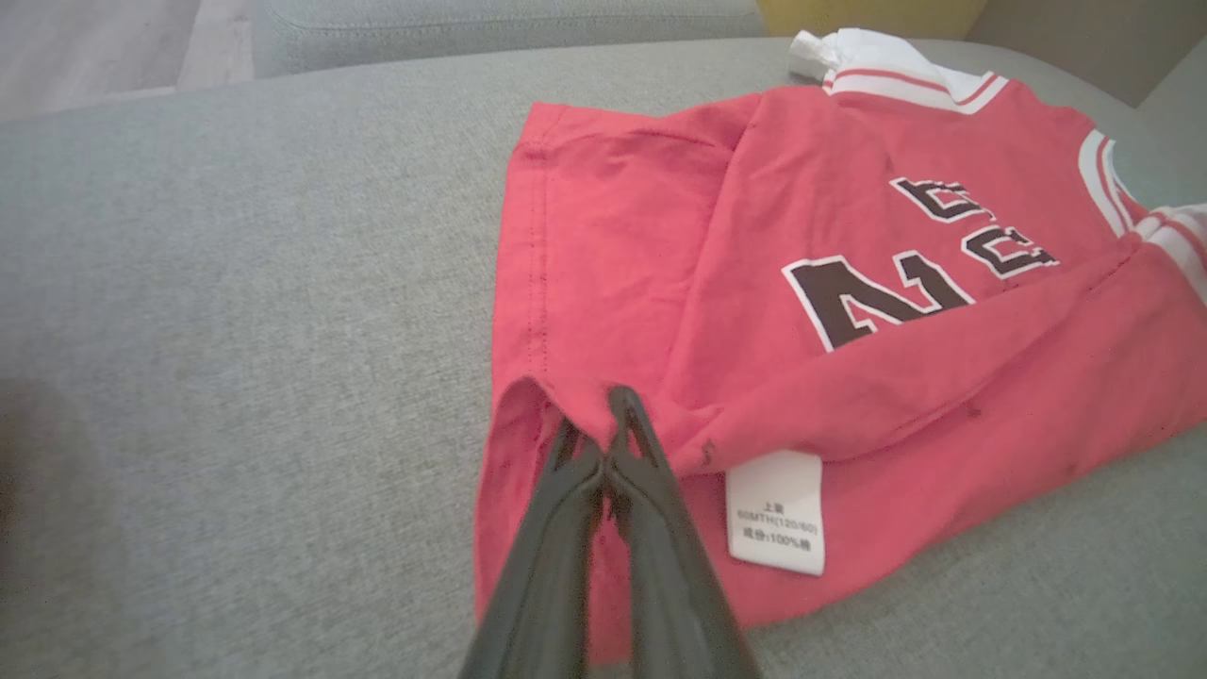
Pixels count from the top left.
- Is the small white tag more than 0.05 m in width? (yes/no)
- no
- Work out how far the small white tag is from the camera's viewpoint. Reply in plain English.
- The distance between the camera and the small white tag comes out to 0.124 m.
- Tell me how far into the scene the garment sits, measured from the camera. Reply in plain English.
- The distance between the lens and the garment is 0.183 m.
